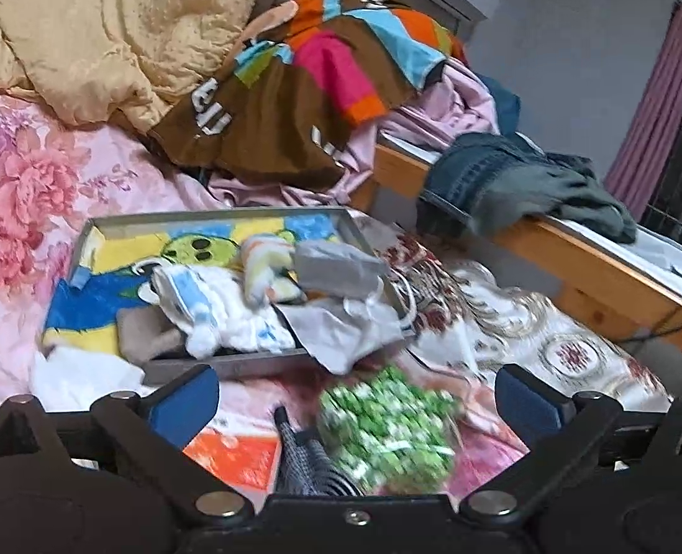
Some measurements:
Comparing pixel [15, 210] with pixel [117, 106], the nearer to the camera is pixel [15, 210].
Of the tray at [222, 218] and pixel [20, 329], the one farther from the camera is the tray at [222, 218].
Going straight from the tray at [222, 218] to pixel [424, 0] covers 68.6 inches.
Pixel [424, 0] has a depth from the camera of 70.8 inches.
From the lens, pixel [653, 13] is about 81.3 inches away.
